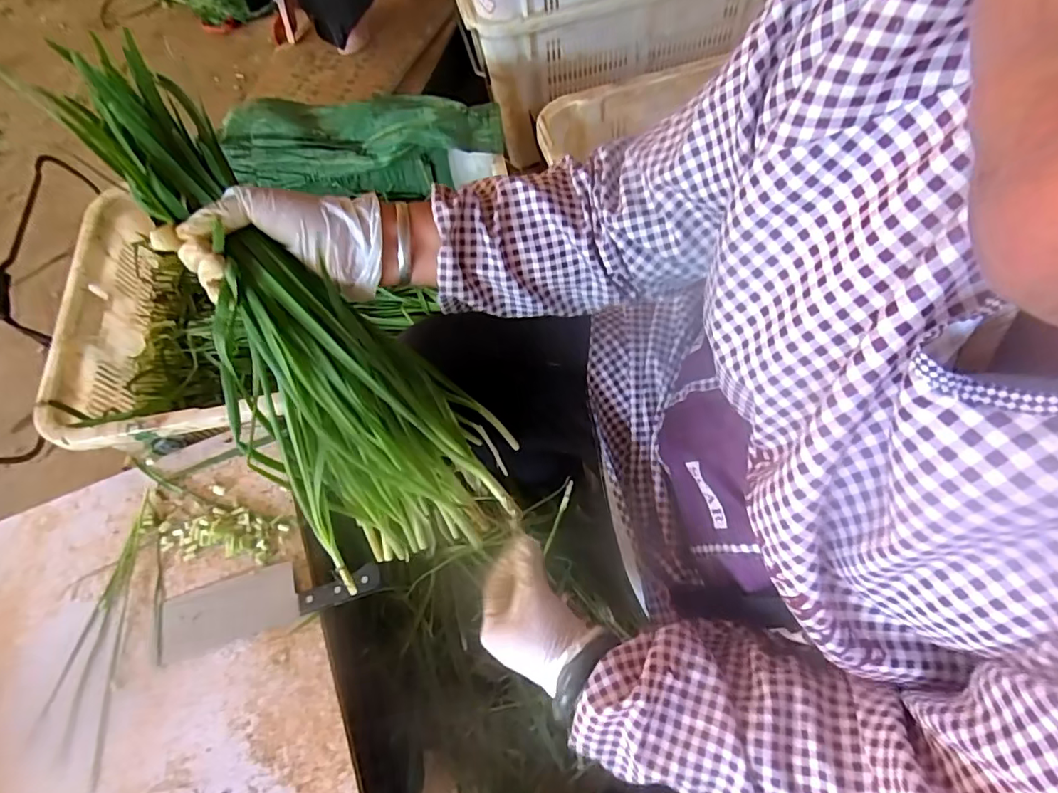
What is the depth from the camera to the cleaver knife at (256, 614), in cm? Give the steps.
Edge pixels: (160, 635), (379, 566)
Physical size across the line of sight ≈ 25.7 cm
Size in pixels = sqrt((379 - 160)^2 + (635 - 566)^2) = 230 px
Focal length ≈ 530 px
Distance = focal length * physical size / size in pixels = 530 * 25.7 / 230 = 59.2 cm
